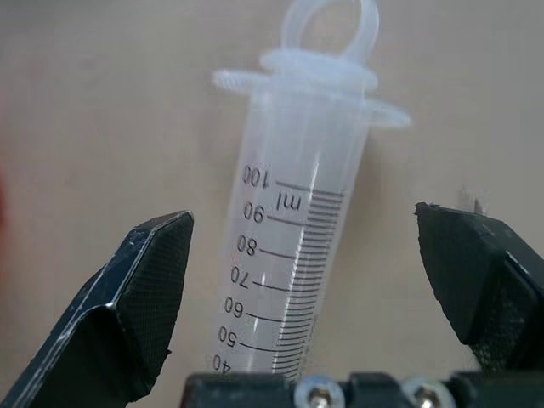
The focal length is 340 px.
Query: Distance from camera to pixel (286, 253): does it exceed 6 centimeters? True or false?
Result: True
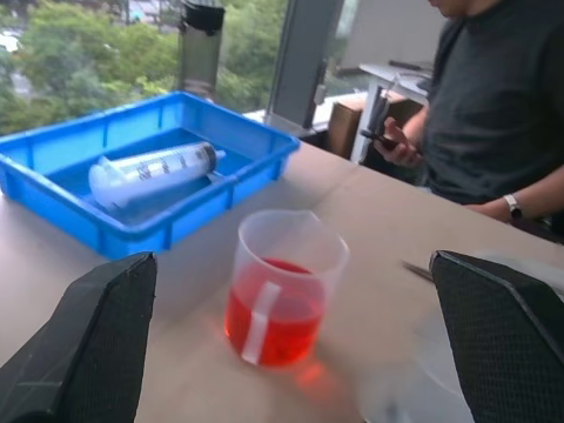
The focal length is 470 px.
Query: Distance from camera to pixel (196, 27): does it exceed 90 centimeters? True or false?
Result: False
